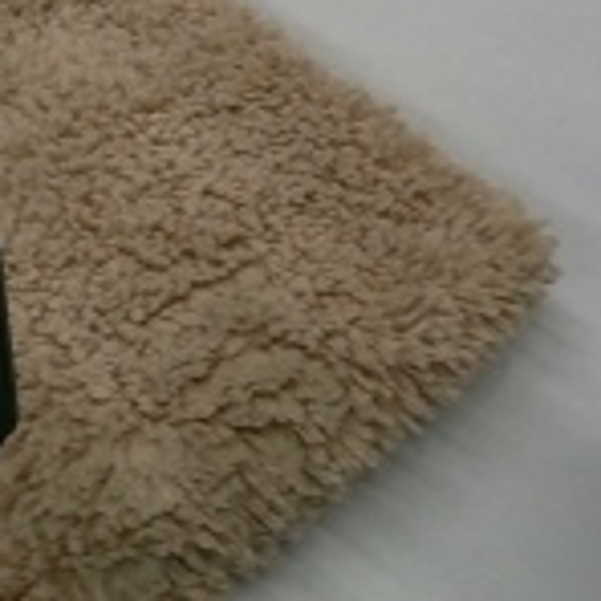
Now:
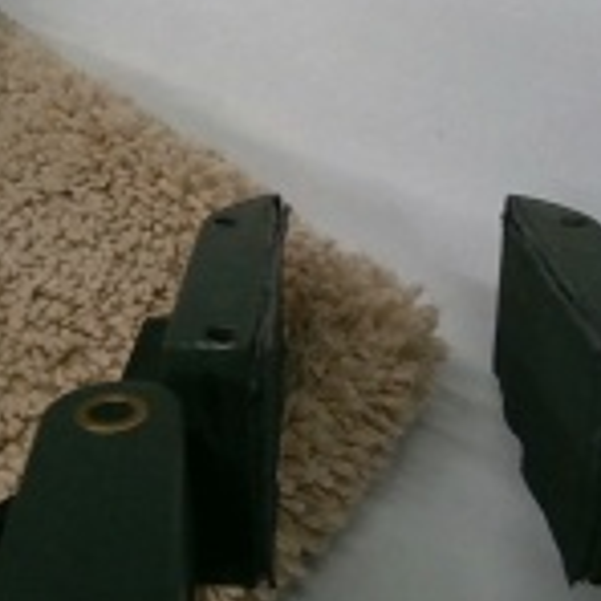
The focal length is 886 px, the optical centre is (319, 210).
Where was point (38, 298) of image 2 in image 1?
[207, 195]
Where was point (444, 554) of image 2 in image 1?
[532, 452]
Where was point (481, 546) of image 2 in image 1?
[564, 450]
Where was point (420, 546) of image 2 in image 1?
[512, 443]
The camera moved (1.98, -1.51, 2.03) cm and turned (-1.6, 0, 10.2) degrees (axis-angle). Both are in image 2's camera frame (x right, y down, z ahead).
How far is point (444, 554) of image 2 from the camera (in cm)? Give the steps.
In image 1: (532, 452)
Lens distortion: small
Without the rotation = (532, 452) rotated by (1.6, 0, -10.2) degrees = (568, 385)
Shift in y = 385 - 554 = -169 px
Pixels from centre = 385 - 210 = 175 px
Depth = (focal length × move down - pixels from centre × move ahead) / shift = (886 × (-1.51) - 175 × 2.03) / (-169) = (-1337.86 - 355.25) / (-169) = -1693.11 / (-169) = 10.0 cm
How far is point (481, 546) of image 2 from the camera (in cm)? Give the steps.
In image 1: (564, 450)
Lens distortion: small
Without the rotation = (564, 450) rotated by (1.6, 0, -10.2) degrees = (599, 377)
Shift in y = 377 - 546 = -169 px
Pixels from centre = 377 - 210 = 167 px
Depth = (focal length × move down - pixels from centre × move ahead) / shift = (886 × (-1.51) - 167 × 2.03) / (-169) = (-1337.86 - 339.01) / (-169) = -1676.87 / (-169) = 9.9 cm
